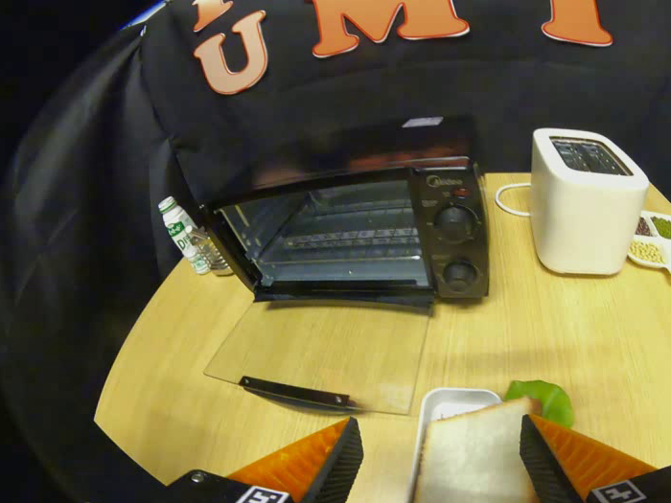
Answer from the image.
Prompt: Which has more distance from the camera: the tray at [449, 401] or the toaster oven at [360, 226]?
Response: toaster oven

Prompt: Work out how far pixel [334, 337] is from the camera's viewpoint. [cm] Leave out the unit.
Response: 37.5

Prompt: Nearer to camera: pixel [364, 357], or pixel [432, 85]?
Response: pixel [364, 357]

Prompt: How far away does pixel [501, 299] sit from the point where this was shot? [cm] Leave out the unit.
Response: 33.4

Prompt: Camera-wise, pixel [315, 392] or pixel [612, 434], which is closer?
Response: pixel [612, 434]

Prompt: How far is the toaster oven at [360, 226] to pixel [364, 357]? [cm] Leave out the unit.
Response: 23.8

Prompt: depth of pixel [594, 314]
[cm] Leave out the unit.
Response: 26.0

